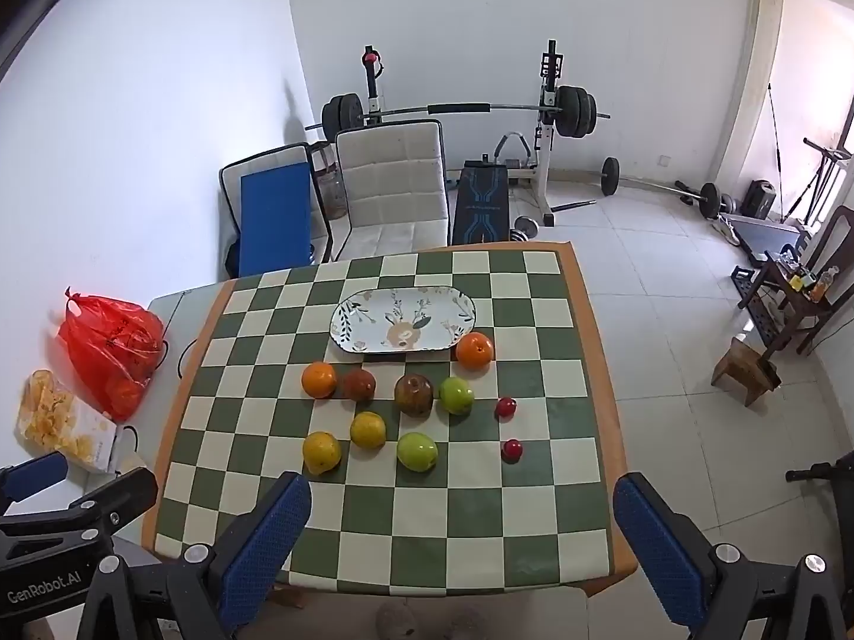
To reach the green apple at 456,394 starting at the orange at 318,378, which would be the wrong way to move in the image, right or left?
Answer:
left
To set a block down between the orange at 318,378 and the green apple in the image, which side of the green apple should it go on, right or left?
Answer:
left
